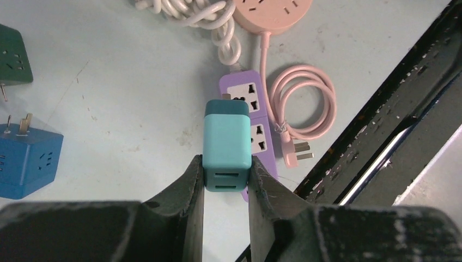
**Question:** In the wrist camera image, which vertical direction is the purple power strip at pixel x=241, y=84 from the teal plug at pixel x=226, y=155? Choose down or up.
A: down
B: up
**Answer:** B: up

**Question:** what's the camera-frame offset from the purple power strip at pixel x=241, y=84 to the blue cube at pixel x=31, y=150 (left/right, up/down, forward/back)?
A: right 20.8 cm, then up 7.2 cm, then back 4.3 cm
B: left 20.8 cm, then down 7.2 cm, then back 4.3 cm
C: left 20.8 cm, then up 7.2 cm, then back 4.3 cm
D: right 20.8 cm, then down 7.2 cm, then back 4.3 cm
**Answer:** B: left 20.8 cm, then down 7.2 cm, then back 4.3 cm

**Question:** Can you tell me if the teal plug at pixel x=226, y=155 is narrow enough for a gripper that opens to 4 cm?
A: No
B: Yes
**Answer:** B: Yes

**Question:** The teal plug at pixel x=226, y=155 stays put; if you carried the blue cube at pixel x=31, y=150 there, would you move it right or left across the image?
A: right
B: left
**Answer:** A: right

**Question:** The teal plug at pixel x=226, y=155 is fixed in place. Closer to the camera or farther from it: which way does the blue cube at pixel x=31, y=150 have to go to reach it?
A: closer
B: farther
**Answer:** A: closer

